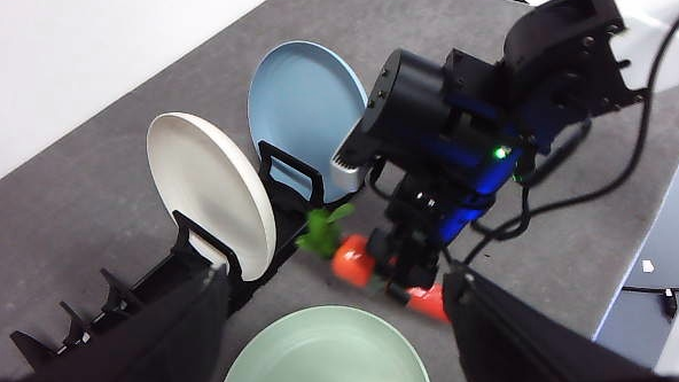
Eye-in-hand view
In tool terms, how much left/right and up/down until the tool tip points at the green plate at pixel (330, 376)?
[A] 0 inches to the left, 12 inches up
[B] 0 inches to the left, 12 inches down
B
Question for the scene: gripper goes 6.2 inches ahead in its facing direction — is the green plate at pixel (330, 376) still beyond it?
[A] Yes
[B] No
A
